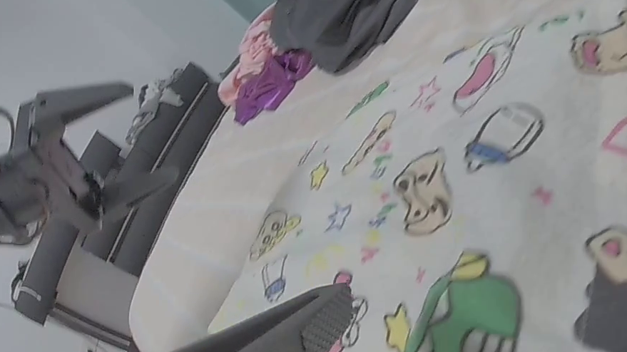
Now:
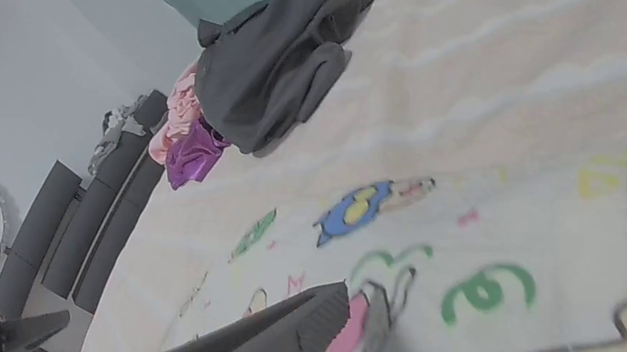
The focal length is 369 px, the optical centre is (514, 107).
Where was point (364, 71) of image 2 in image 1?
[435, 0]
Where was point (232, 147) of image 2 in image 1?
[312, 72]
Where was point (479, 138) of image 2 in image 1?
[539, 18]
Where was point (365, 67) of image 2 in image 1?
out of view
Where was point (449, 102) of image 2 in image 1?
[514, 4]
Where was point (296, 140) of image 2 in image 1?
[378, 54]
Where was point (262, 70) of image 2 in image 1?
[345, 5]
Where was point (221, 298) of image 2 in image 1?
[344, 139]
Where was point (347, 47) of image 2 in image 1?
out of view
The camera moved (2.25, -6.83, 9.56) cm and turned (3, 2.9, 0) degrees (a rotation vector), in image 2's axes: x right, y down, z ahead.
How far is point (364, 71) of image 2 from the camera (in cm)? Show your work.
Same point in image 1: (435, 0)
Lens distortion: too large to triangulate
Estimated depth ~ 31.3 cm
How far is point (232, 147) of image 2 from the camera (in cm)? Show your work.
Same point in image 1: (312, 72)
Lens distortion: too large to triangulate
Estimated depth ~ 40.6 cm
